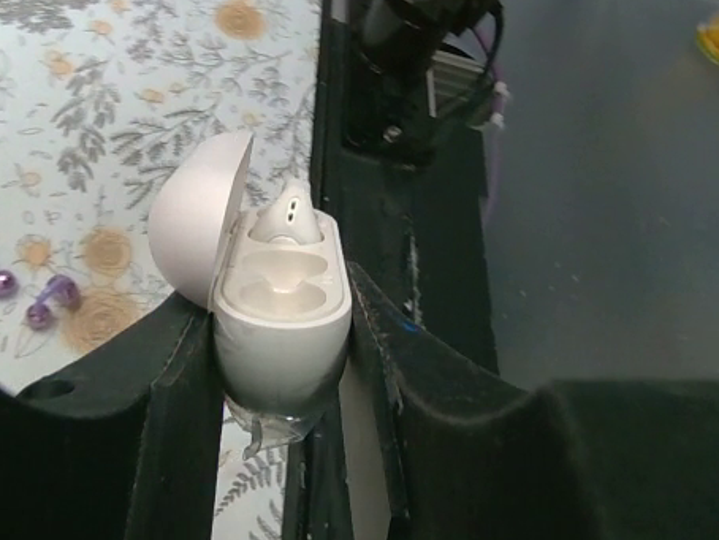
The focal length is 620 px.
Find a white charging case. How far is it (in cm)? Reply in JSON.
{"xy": [277, 295], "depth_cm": 10.5}
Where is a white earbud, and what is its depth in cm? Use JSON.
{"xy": [289, 219], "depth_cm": 13.2}
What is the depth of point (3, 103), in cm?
38.5
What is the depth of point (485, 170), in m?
0.475
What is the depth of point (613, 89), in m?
0.578
